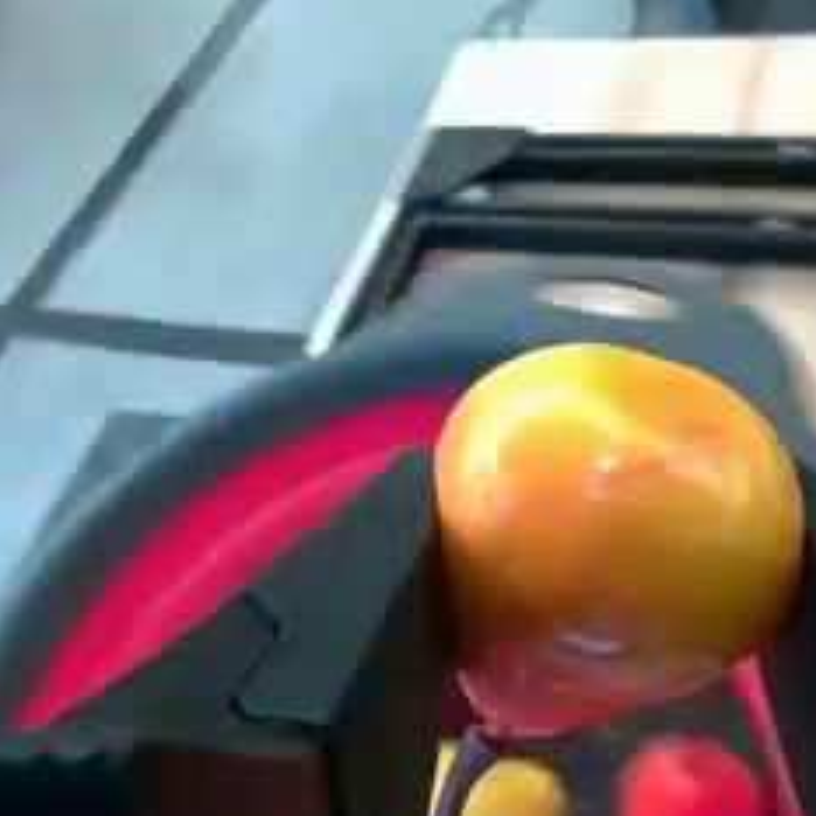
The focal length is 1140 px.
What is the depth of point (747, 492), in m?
0.088
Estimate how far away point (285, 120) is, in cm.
220.5
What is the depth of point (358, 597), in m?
0.075
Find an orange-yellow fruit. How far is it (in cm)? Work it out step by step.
Pixel: (618, 488)
Edges: (595, 344), (649, 701)
Apparent span = sqrt((649 - 595)**2 + (701 - 344)**2) = 361 px
Real span ~ 2.9 cm
Depth = focal length * real span / apparent span = 1140 * 2.9 / 361 = 9.2 cm
